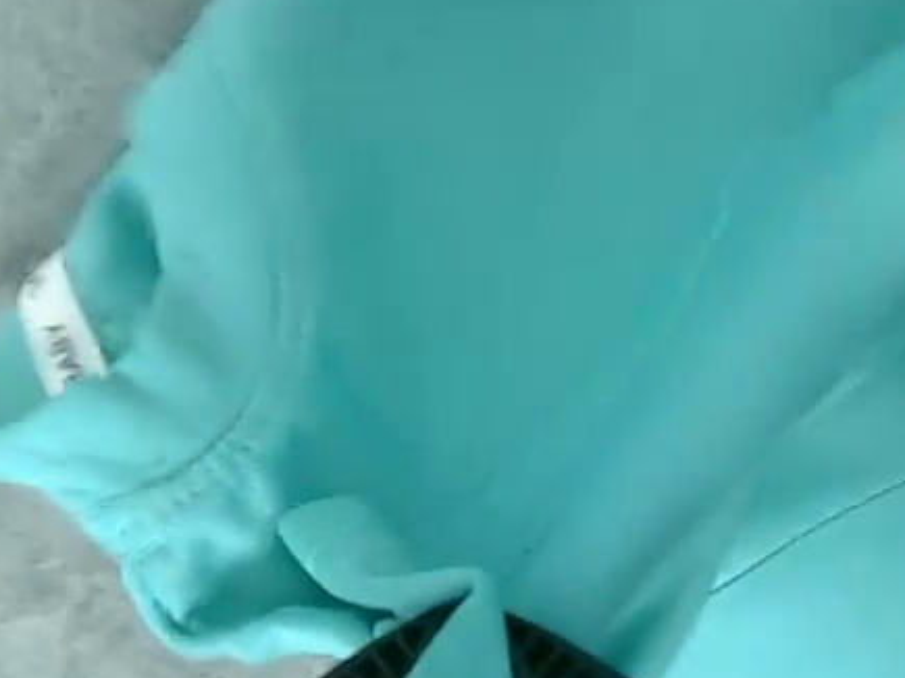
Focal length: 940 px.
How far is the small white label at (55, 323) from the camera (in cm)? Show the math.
Physical size ≈ 1.0 cm
Edges: (26, 335), (82, 313)
Size in pixels = sqrt((82 - 26)^2 + (335 - 313)^2) = 60 px
Distance = focal length * physical size / size in pixels = 940 * 1.0 / 60 = 15.7 cm
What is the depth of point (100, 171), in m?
0.177
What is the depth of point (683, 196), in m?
0.161
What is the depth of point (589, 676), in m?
0.115
